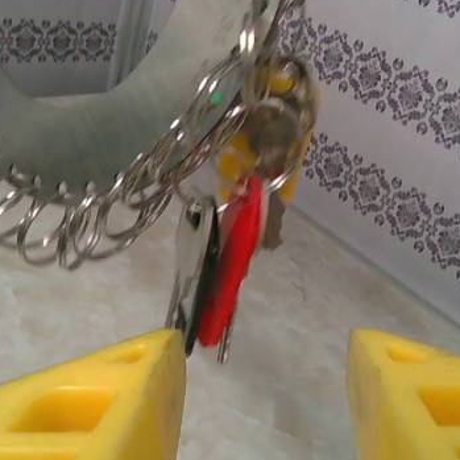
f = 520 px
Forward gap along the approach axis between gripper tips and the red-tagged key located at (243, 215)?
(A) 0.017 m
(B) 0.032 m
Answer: (B)
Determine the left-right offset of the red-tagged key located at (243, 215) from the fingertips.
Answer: left 0.006 m
